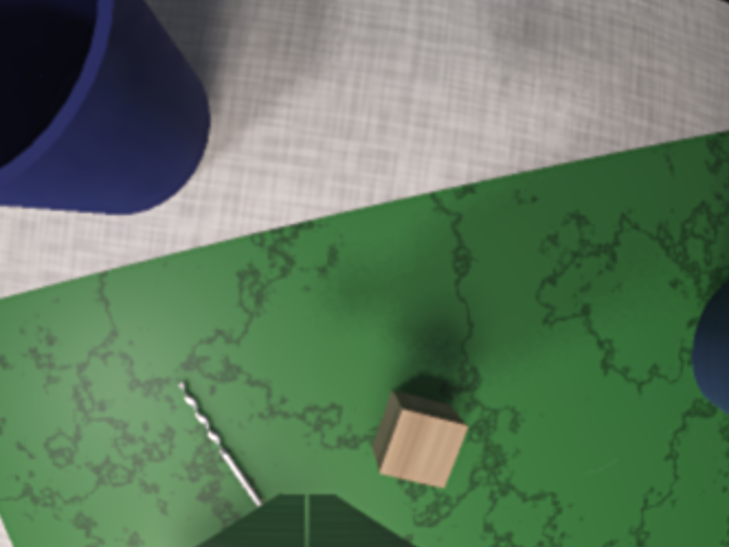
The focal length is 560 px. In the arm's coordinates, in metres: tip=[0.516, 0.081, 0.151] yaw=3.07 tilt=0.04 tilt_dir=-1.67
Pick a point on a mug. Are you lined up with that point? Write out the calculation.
Mug: at (12, 60)
Going straight down, the gripper lands at: (306, 400)
Gap right in the image ≈ -0.096 m
Gap up in the image ≈ 0.119 m
Image right, in the arm's axes = (cos(yaw), sin(yaw)) = (cos(3.07), sin(3.07)) = (-0.997, 0.072)
Image up, in the arm's axes = (-sin(yaw), cos(yaw)) = (-0.072, -0.997)
Move = gap right × image right + gap up × image up = -0.096 × (-0.997, 0.072) + 0.119 × (-0.072, -0.997) = (0.087, -0.126) m
Target = tip + move = (0.516, 0.081) + (0.087, -0.126) = (0.603, -0.045) m
Length of the move = √(0.087² + (-0.126)²) = 0.153 m
Lined up (within 0.02 m)? 0.153 ≥ 0.02, so no
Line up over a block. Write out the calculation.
Block: at (418, 440)
Going straight down, the gripper lands at: (306, 400)
Gap right in the image ≈ 0.038 m
Gap up in the image ≈ -0.007 m
Image right, in the arm's axes = (cos(yaw), sin(yaw)) = (cos(3.07), sin(3.07)) = (-0.997, 0.072)
Image up, in the arm's axes = (-sin(yaw), cos(yaw)) = (-0.072, -0.997)
Move = gap right × image right + gap up × image up = 0.038 × (-0.997, 0.072) + (-0.007) × (-0.072, -0.997) = (-0.037, 0.010) m
Target = tip + move = (0.516, 0.081) + (-0.037, 0.010) = (0.479, 0.091) m
Length of the move = √((-0.037)² + 0.010²) = 0.038 m
Lined up already (within 0.02 m)? 0.038 ≥ 0.02, so no
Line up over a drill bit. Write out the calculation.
Drill bit: at (222, 449)
Going straight down, the gripper lands at: (306, 400)
Gap right in the image ≈ -0.032 m
Gap up in the image ≈ -0.019 m
Image right, in the arm's axes = (cos(yaw), sin(yaw)) = (cos(3.07), sin(3.07)) = (-0.997, 0.072)
Image up, in the arm's axes = (-sin(yaw), cos(yaw)) = (-0.072, -0.997)
Move = gap right × image right + gap up × image up = -0.032 × (-0.997, 0.072) + (-0.019) × (-0.072, -0.997) = (0.033, 0.017) m
Target = tip + move = (0.516, 0.081) + (0.033, 0.017) = (0.549, 0.098) m
Length of the move = √(0.033² + 0.017²) = 0.037 m
Lined up already (within 0.02 m)? 0.037 ≥ 0.02, so no
